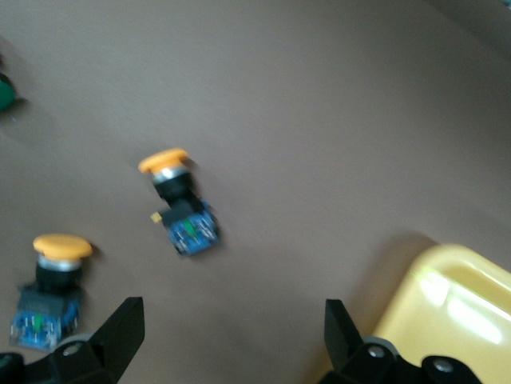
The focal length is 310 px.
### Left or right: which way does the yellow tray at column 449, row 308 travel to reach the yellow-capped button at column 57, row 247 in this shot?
Left

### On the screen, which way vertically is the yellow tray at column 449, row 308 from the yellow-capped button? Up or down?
Down

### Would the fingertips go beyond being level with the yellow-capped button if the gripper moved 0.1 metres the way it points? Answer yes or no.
Yes

